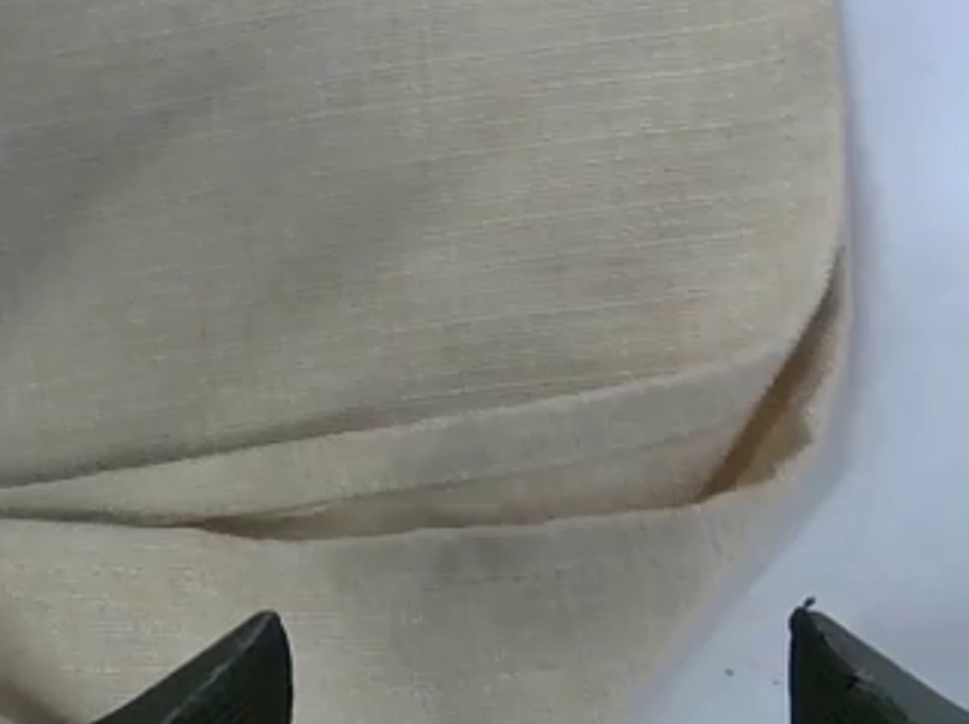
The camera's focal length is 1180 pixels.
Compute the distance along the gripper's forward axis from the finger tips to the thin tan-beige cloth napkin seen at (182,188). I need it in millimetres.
about 74 millimetres

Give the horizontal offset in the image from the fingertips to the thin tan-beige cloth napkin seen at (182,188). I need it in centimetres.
left 5.5 centimetres

